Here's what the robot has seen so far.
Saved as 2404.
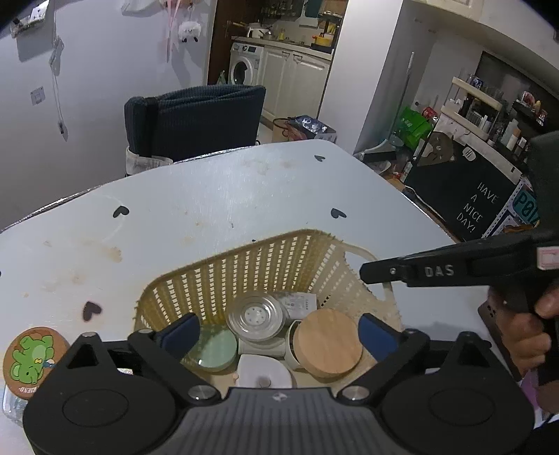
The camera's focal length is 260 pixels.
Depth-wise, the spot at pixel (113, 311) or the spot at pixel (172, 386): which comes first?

the spot at pixel (172, 386)

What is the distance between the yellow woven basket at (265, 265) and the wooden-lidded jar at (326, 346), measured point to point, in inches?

roughly 3.8 inches

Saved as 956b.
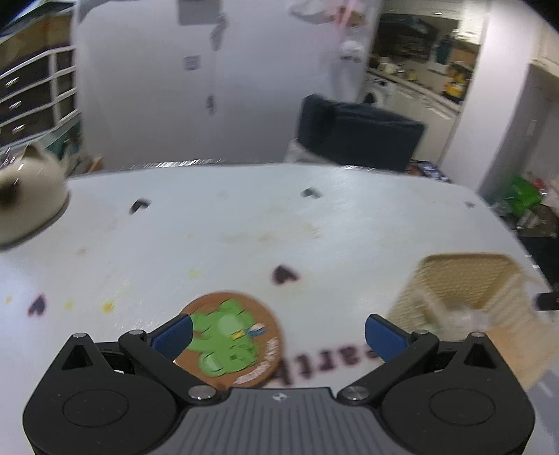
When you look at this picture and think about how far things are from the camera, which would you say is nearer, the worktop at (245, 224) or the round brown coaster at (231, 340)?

the round brown coaster

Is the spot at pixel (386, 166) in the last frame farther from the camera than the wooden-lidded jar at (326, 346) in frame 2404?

yep

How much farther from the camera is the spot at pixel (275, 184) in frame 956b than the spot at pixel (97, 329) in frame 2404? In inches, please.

6.8 inches

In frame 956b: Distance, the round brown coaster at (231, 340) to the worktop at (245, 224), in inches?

roughly 6.4 inches

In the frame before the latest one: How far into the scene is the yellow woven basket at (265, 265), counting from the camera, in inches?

roughly 9.9 inches

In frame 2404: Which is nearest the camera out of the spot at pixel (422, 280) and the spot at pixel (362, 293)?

the spot at pixel (422, 280)

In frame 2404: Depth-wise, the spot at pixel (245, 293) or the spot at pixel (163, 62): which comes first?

the spot at pixel (245, 293)

